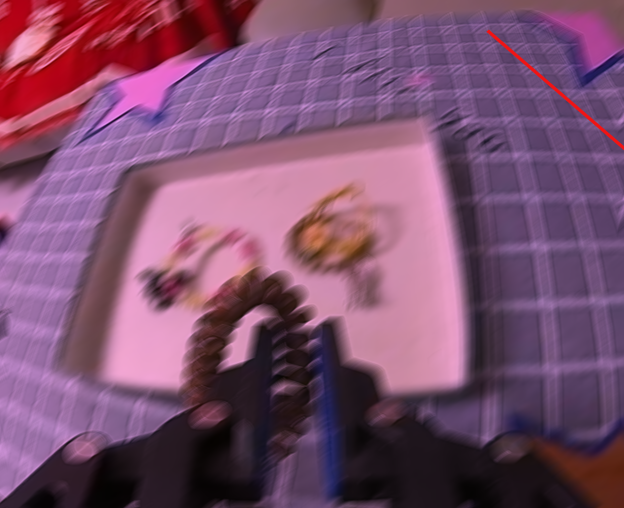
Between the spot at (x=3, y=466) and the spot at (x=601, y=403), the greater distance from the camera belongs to the spot at (x=3, y=466).
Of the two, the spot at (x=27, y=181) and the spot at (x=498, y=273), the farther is the spot at (x=27, y=181).
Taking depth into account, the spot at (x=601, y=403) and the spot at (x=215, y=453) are twenty-three centimetres apart.
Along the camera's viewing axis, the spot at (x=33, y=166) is one hundred fifty-one centimetres out.
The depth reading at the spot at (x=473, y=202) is twenty-nine centimetres.
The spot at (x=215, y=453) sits seven centimetres from the camera.
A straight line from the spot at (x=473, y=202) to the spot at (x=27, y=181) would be one hundred eighty-two centimetres long.
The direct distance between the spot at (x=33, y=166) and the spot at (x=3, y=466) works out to one hundred sixty-eight centimetres.
